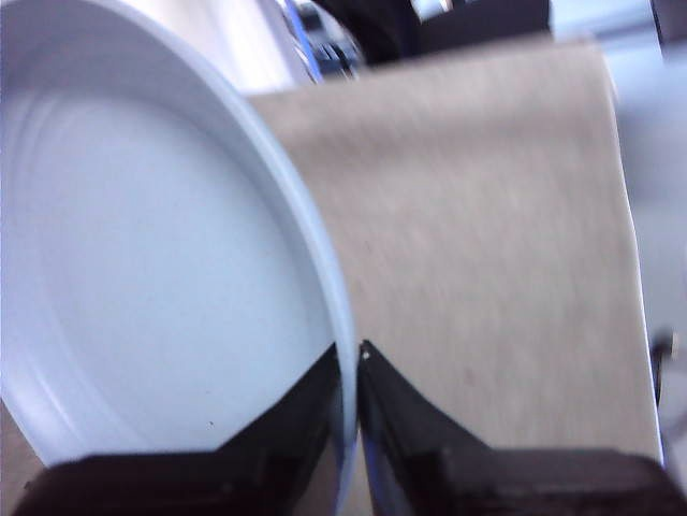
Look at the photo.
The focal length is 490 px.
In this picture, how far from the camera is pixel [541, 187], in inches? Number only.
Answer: 19.7
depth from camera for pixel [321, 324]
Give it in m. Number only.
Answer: 0.141
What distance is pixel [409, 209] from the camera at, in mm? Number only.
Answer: 542
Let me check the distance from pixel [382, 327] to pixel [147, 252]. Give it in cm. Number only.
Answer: 30.7
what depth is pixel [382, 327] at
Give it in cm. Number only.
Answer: 44.8
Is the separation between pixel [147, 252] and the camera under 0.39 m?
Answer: yep
